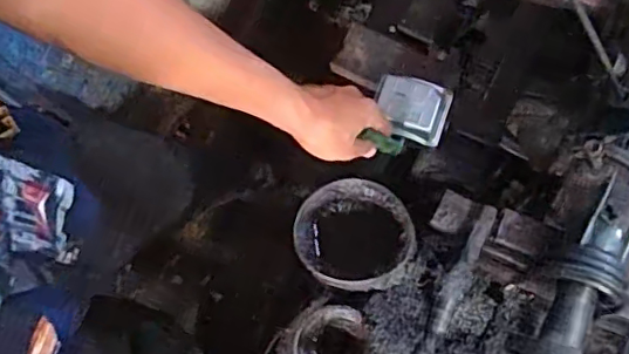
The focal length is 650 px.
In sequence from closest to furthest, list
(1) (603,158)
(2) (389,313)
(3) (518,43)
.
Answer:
(1) (603,158)
(2) (389,313)
(3) (518,43)

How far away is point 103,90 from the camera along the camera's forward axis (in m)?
1.11

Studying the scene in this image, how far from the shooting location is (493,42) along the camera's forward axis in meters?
1.21

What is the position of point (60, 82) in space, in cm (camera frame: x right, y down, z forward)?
(-38.0, -14.1, 100.0)

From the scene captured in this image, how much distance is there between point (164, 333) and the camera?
1.32 metres

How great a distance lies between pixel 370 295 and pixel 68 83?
621 mm

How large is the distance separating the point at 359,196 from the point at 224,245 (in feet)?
2.44

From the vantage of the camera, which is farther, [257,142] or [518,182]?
[257,142]

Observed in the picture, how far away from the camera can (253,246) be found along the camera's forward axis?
1393 mm

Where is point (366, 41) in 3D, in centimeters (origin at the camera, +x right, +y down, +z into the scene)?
(10.0, -26.2, 126.5)

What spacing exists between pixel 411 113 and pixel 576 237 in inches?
9.03

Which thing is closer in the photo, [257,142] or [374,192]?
[374,192]

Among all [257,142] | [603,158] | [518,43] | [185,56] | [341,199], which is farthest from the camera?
[257,142]

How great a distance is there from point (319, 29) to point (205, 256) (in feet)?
1.85

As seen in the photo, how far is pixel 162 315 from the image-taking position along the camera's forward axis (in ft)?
4.38

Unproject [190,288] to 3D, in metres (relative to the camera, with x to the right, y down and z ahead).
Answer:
(-0.257, 0.232, 1.365)

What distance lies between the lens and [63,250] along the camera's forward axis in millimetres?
559

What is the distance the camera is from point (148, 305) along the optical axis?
52.79 inches

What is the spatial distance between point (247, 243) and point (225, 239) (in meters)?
0.05

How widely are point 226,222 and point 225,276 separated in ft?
0.38

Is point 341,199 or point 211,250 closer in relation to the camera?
point 341,199

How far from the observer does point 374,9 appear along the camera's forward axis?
59.20 inches

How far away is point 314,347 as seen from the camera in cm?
69.6
